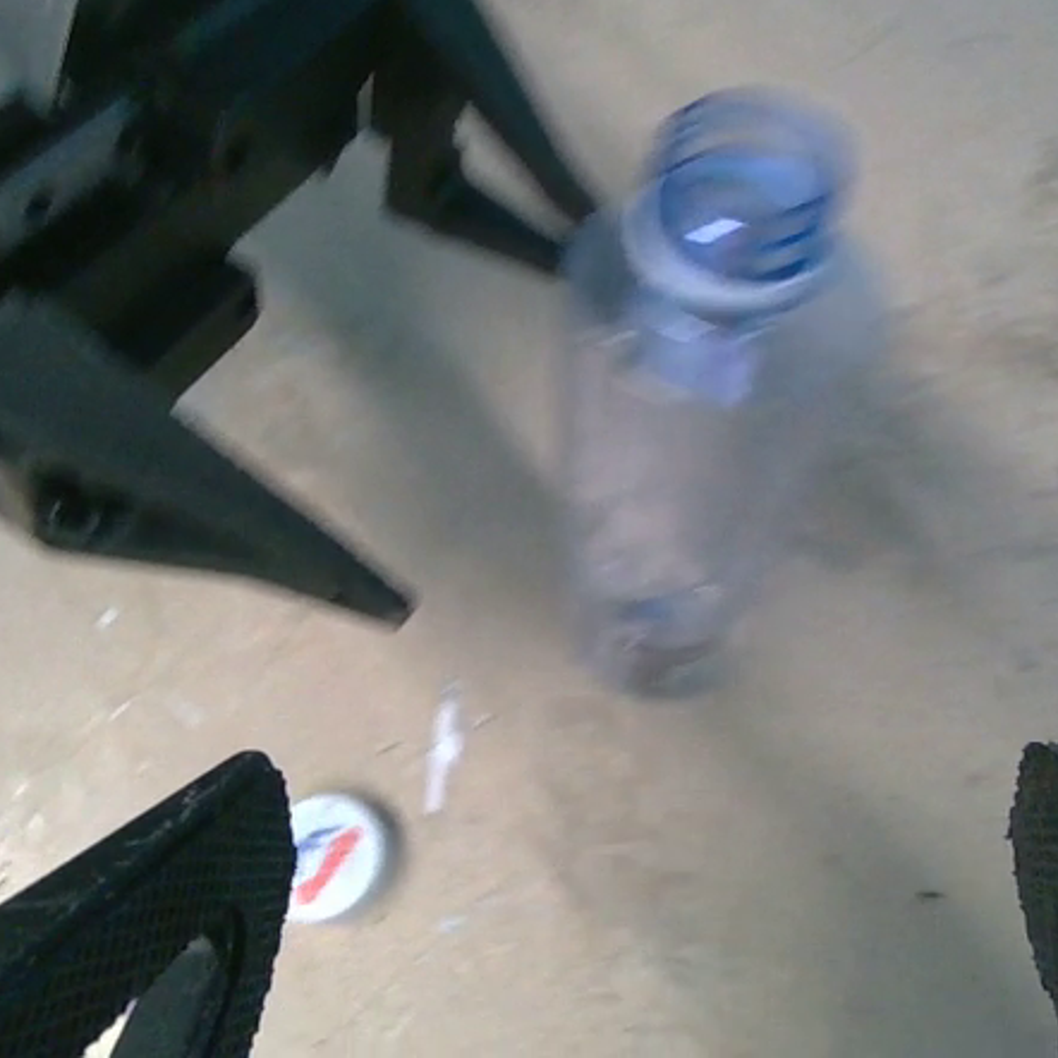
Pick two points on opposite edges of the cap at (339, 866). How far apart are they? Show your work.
Real span ~ 3.1 cm
Opposite edges: (338, 916), (342, 792)
Apparent span = sqrt((342 - 338)**2 + (916 - 792)**2) = 124 px
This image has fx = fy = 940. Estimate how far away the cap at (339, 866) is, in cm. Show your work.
Distance from the camera = focal length * real span / apparent span = 940 * 3.1 / 124 = 23.5 cm
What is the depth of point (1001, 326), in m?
0.365
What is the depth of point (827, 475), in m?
0.326
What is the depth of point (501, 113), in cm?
19.0
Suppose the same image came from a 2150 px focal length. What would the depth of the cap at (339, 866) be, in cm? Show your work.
Distance from the camera = focal length * real span / apparent span = 2150 * 3.1 / 124 = 53.8 cm
